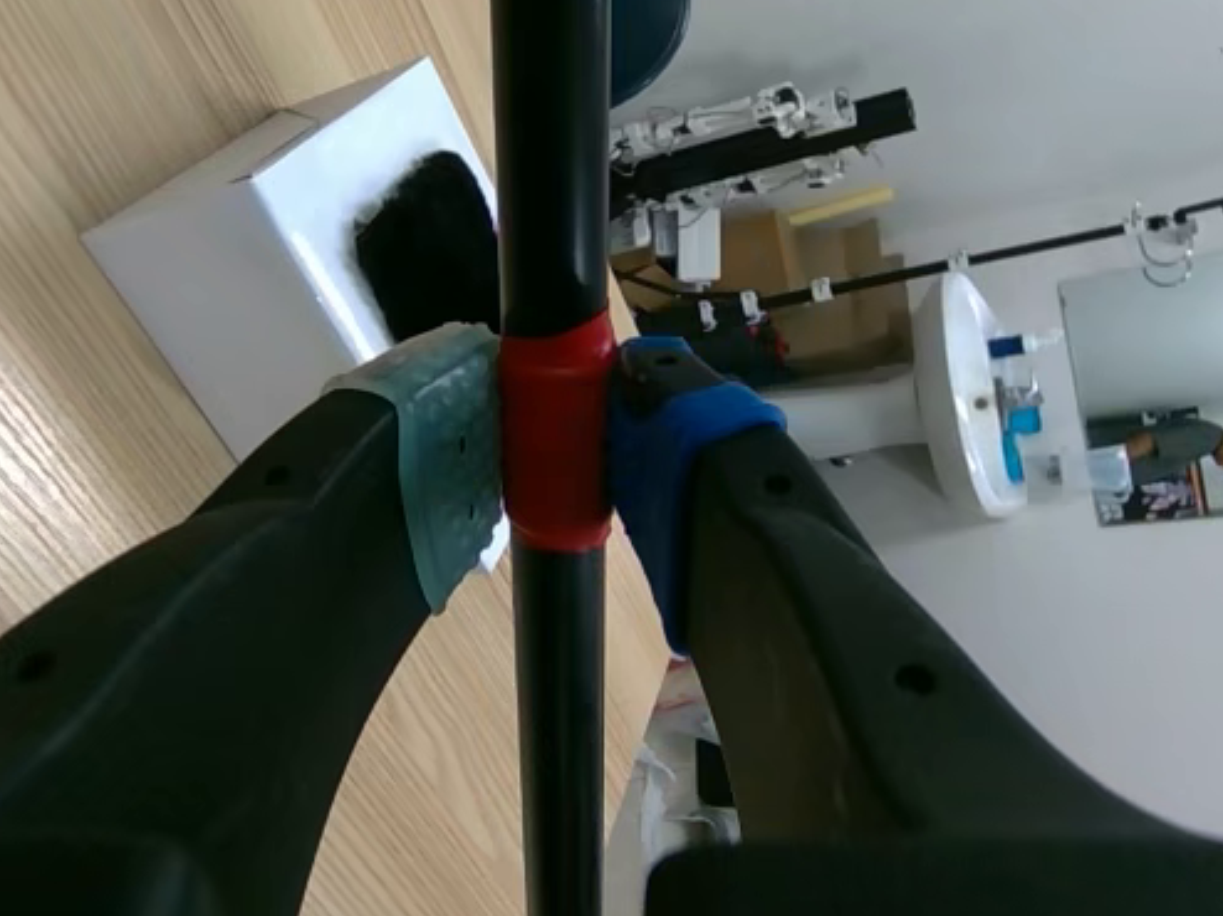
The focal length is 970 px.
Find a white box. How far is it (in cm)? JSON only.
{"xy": [231, 261], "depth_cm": 28.8}
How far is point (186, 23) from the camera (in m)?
0.356
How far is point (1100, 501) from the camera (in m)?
2.335
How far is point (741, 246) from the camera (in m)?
2.407
